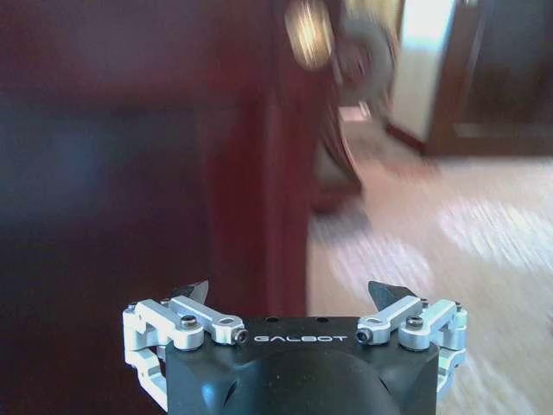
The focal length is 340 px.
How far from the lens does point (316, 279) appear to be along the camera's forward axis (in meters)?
1.094

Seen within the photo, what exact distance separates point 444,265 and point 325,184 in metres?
0.499

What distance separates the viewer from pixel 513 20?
1548 millimetres

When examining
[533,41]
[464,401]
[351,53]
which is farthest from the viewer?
[533,41]

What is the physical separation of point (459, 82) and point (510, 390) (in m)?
1.444

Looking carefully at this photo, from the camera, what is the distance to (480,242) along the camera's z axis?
1.284 m

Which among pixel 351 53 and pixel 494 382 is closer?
pixel 494 382

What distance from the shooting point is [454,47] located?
160.8 centimetres

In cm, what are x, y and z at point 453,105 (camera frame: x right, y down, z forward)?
(92.8, -53.6, 172.8)

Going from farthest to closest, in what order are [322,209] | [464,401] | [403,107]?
[403,107] → [322,209] → [464,401]

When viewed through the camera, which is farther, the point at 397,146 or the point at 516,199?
the point at 397,146

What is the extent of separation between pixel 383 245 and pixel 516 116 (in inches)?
45.53

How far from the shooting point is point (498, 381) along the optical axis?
0.776 m

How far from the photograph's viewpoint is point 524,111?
173.8 cm

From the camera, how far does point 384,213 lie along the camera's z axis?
1.482m

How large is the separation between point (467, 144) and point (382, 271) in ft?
3.657

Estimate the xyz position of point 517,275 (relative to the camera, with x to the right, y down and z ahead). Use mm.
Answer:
(809, 217, 1110)

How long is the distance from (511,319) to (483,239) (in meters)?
0.433

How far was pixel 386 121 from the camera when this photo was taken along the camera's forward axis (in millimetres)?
2327

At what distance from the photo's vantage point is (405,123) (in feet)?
6.801

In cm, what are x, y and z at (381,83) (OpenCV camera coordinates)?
(35.9, -41.9, 111.4)

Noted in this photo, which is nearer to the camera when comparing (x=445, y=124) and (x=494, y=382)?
(x=494, y=382)

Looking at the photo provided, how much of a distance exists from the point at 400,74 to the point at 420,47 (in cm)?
23.4
